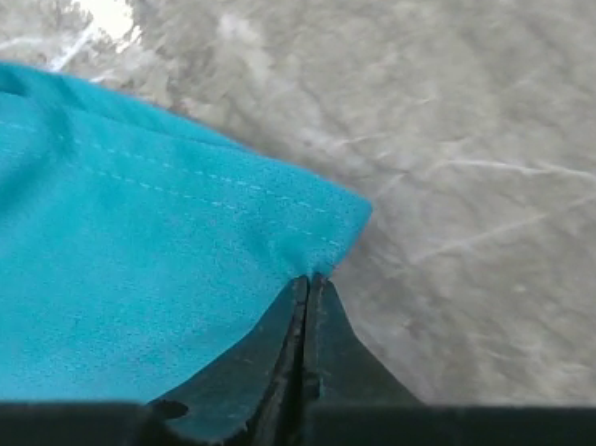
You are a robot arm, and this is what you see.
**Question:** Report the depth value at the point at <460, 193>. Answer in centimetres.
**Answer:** Around 18.5 cm.

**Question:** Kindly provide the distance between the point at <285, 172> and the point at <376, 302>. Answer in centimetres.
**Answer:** They're about 4.9 cm apart.

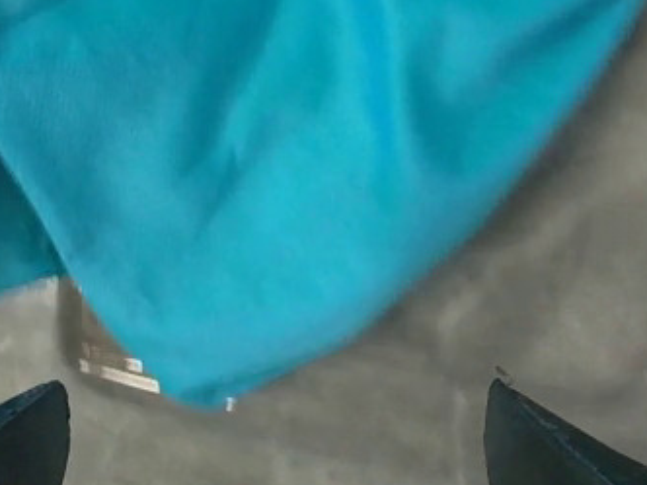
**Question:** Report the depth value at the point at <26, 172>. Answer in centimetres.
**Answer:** Around 20.7 cm.

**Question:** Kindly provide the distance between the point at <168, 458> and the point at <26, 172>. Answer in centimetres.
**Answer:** They're about 13.4 cm apart.

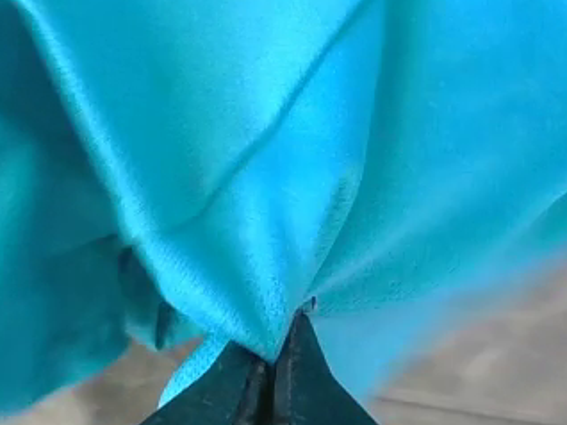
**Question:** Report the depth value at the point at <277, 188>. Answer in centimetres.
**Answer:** Around 16.5 cm.

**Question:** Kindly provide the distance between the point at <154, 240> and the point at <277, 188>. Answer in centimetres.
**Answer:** They're about 3.1 cm apart.

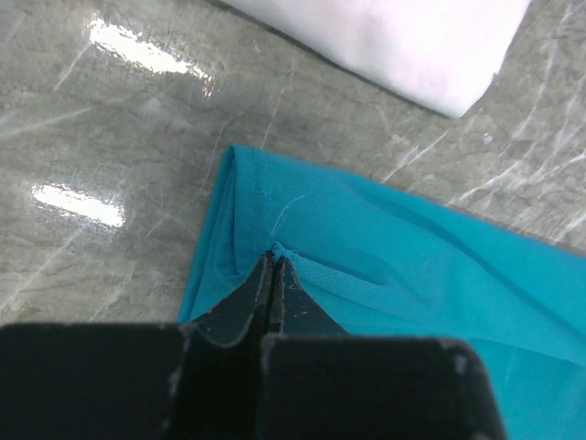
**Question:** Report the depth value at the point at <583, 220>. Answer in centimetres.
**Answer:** Around 29.0 cm.

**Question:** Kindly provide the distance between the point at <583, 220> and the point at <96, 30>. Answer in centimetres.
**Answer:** They're about 36.1 cm apart.

